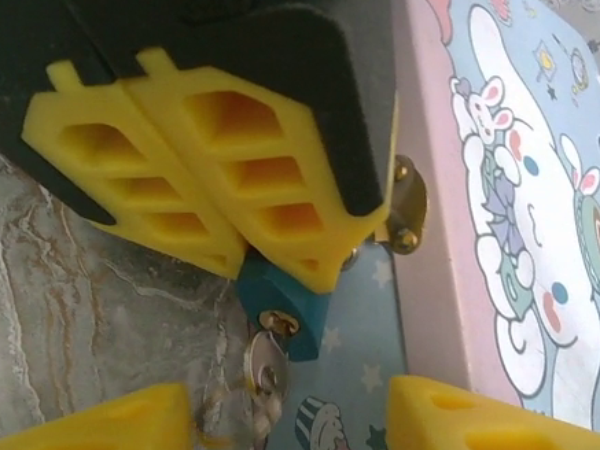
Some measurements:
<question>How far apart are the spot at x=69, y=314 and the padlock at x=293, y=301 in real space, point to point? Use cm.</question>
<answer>5.9 cm</answer>
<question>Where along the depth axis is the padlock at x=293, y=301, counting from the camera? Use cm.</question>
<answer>10.4 cm</answer>
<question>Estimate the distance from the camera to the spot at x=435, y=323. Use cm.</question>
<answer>11.0 cm</answer>
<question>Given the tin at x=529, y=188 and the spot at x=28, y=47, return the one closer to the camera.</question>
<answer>the spot at x=28, y=47</answer>
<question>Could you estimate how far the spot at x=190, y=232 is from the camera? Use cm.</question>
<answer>9.4 cm</answer>
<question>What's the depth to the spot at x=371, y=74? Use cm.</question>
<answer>6.2 cm</answer>
